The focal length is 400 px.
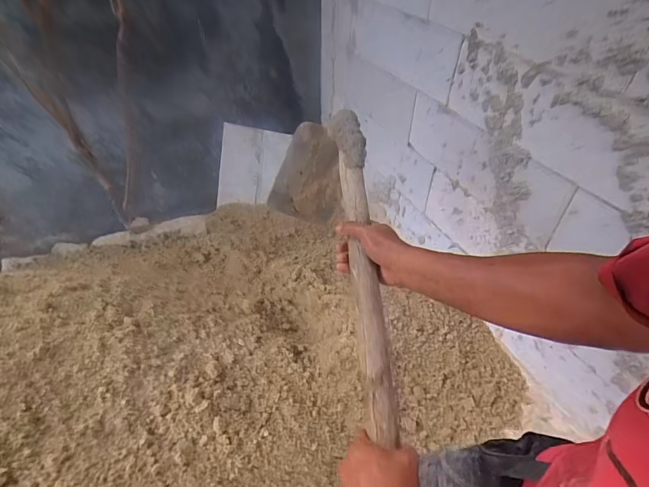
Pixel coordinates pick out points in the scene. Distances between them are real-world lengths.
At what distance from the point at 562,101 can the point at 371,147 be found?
0.770 metres

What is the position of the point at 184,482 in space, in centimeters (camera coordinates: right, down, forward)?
(-32.5, 55.2, 89.8)

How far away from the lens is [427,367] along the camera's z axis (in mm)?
1205

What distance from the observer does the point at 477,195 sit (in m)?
1.182

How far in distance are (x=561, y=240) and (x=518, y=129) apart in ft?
0.963

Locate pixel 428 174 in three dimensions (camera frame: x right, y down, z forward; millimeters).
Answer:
(341, -228, 1331)

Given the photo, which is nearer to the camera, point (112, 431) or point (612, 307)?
point (612, 307)

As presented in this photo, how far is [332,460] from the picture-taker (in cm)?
109.7

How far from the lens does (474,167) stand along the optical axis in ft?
3.813

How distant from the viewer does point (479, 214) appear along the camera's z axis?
118.8cm

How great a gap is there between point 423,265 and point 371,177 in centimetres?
115.9

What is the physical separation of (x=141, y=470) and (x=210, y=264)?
846 mm

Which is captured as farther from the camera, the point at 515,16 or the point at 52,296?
the point at 52,296

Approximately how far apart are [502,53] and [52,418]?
4.536ft

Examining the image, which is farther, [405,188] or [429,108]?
[405,188]

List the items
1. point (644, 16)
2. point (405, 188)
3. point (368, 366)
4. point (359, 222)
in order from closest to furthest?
point (368, 366)
point (359, 222)
point (644, 16)
point (405, 188)

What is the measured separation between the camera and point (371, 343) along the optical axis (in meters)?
0.531

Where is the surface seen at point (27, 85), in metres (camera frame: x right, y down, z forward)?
(-1.299, -0.687, 1.662)

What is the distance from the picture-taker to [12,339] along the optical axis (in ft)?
3.153

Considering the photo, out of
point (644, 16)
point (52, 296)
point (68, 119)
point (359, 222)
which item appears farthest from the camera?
point (68, 119)

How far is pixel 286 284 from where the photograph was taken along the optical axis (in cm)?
145.9

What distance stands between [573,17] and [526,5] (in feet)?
0.342

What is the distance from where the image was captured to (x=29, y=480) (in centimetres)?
78.6
